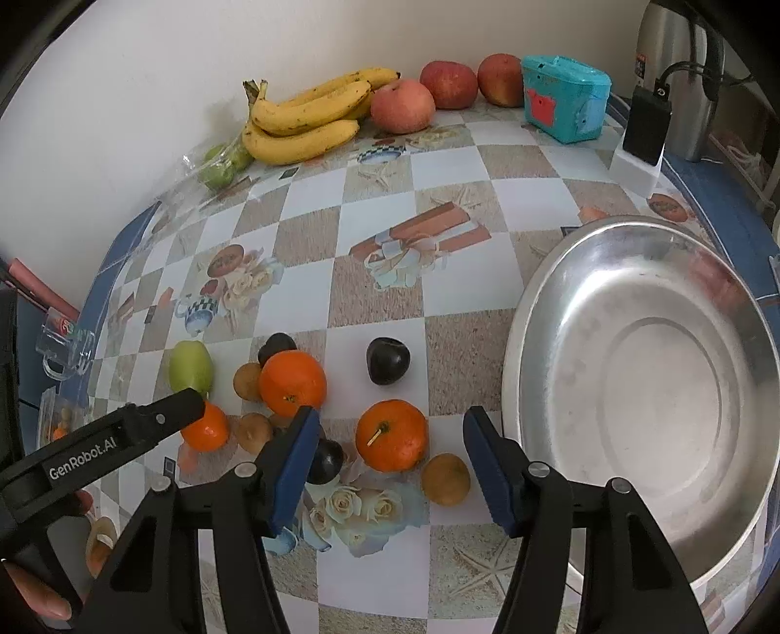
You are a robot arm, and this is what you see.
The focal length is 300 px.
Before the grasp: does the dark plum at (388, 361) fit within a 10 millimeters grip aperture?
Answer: No
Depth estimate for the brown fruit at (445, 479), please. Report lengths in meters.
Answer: Looks like 0.127 meters.
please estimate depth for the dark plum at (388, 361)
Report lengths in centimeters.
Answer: 15.8 centimeters, roughly.
